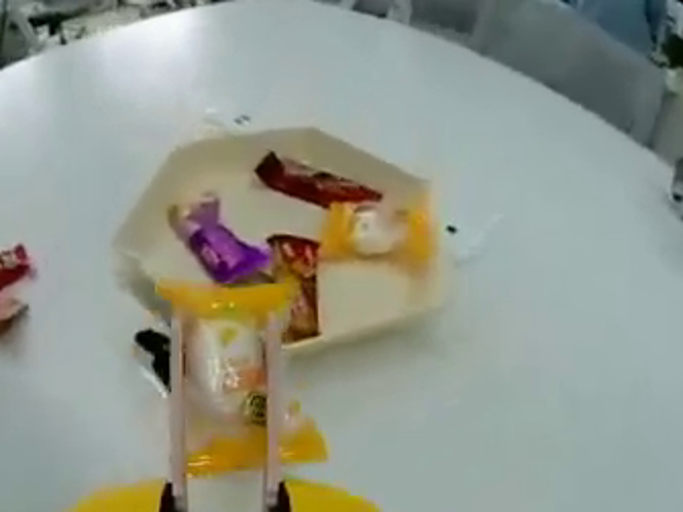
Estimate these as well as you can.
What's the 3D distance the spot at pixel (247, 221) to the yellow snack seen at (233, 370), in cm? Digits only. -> 18.5
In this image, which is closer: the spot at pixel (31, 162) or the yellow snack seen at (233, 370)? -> yellow snack seen at (233, 370)
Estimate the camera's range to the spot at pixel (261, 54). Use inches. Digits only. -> 22.6
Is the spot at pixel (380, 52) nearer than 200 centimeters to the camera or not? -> yep
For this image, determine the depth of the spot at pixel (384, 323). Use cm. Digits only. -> 22.1
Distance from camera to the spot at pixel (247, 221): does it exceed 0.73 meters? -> nope
